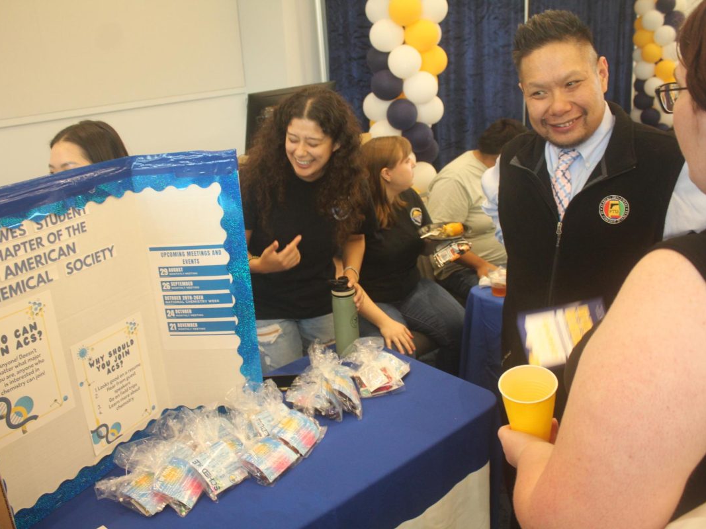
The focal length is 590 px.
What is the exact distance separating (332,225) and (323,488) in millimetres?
1250

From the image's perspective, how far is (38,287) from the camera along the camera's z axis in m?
1.01

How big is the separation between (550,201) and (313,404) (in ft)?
2.87

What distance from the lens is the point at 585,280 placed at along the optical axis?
1684 millimetres

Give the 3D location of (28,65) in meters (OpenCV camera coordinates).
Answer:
(-1.84, -1.13, 3.34)

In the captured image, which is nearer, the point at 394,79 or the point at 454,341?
the point at 454,341

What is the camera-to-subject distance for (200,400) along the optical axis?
1318 mm

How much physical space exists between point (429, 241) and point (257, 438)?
6.52 ft

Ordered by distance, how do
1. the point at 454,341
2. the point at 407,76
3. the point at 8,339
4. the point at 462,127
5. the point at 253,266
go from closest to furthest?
1. the point at 8,339
2. the point at 253,266
3. the point at 454,341
4. the point at 407,76
5. the point at 462,127

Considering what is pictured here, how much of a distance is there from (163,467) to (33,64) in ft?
10.0

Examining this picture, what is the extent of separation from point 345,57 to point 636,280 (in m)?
4.51

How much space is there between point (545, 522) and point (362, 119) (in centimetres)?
447

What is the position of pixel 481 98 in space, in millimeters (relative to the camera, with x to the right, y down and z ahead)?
(1151, -1493, 5352)

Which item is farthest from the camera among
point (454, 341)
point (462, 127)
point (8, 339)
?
point (462, 127)

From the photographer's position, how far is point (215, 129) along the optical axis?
14.6 ft

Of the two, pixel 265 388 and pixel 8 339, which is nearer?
pixel 8 339

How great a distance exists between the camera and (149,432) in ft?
4.13

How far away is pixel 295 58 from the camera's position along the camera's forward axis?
4652 mm

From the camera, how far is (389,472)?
120 centimetres

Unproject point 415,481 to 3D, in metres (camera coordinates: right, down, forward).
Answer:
(0.13, 0.46, 1.27)

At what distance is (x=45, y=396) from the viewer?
105 centimetres

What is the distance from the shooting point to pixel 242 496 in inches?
45.2

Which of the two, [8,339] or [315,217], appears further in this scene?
[315,217]
